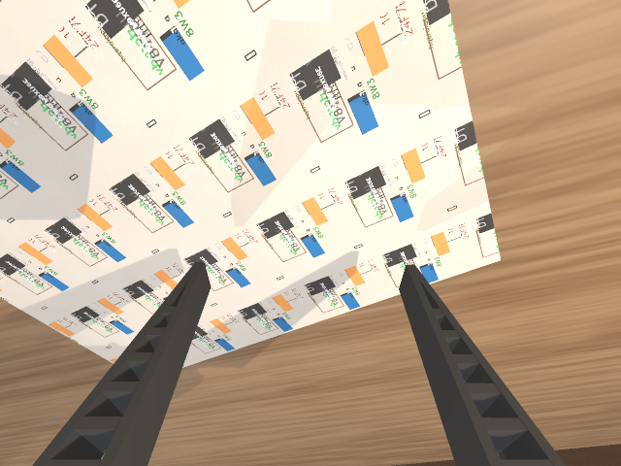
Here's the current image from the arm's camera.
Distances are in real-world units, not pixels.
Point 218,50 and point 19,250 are 0.17 m apart.
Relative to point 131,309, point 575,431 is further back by 0.11 m.
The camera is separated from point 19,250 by 0.16 m.
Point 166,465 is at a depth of 0.38 m.
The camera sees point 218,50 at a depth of 0.11 m.
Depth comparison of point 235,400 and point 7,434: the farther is point 7,434.
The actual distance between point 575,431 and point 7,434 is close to 0.63 m.
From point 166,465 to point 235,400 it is 0.22 m.
